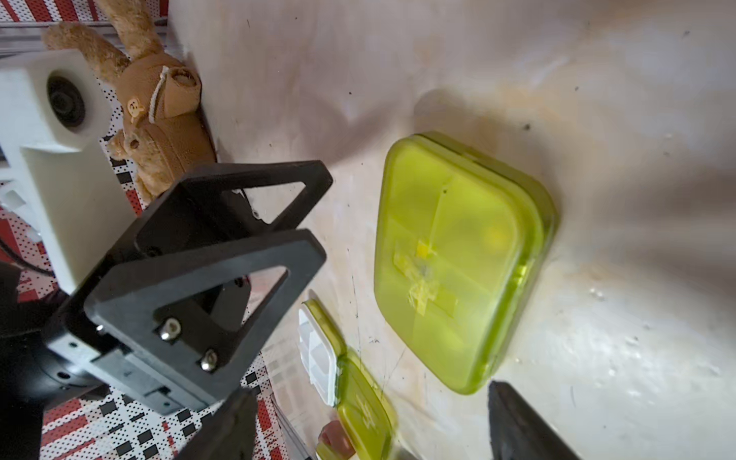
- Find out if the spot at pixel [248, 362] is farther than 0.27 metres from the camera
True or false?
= false
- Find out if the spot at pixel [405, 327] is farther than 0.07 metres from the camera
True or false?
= true
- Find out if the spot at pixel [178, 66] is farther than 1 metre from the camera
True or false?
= false
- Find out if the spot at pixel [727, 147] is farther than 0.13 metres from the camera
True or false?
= false
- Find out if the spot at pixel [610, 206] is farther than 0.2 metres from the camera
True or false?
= false
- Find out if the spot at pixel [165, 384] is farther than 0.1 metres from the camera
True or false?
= true
